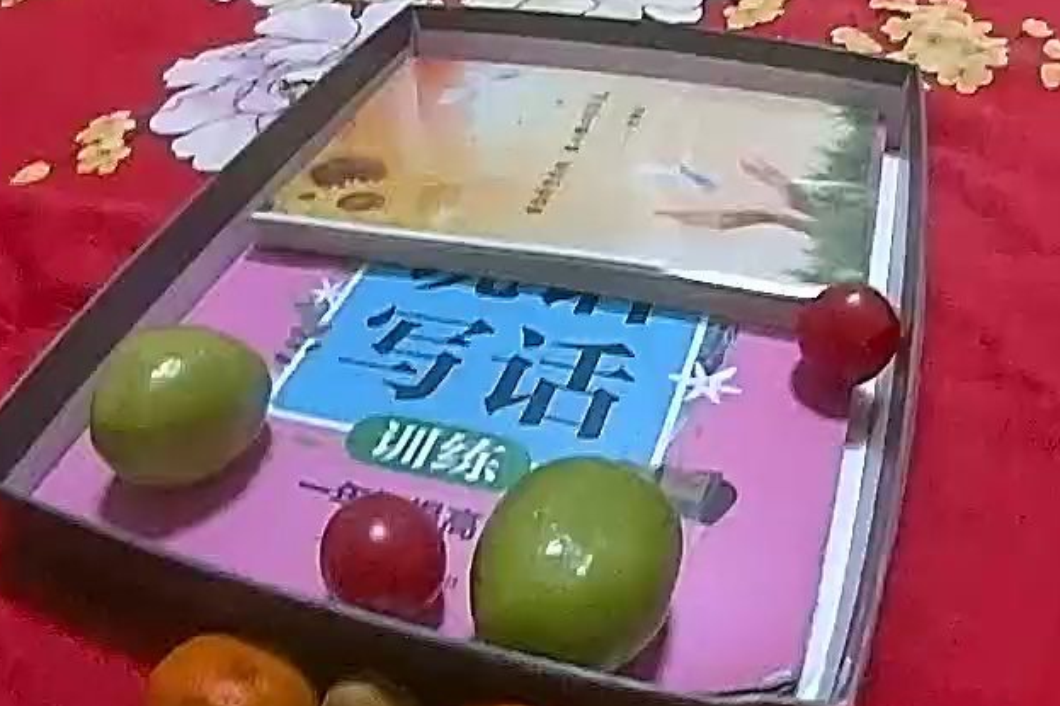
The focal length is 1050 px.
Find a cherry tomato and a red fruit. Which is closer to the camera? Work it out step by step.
Cherry tomato: at (853, 334), depth ≈ 27.8 cm
Red fruit: at (380, 550), depth ≈ 23.0 cm
Comparison: 23.0 < 27.8
Closer to the camera: red fruit
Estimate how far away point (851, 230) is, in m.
0.334
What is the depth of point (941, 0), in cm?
46.0
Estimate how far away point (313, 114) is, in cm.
39.0
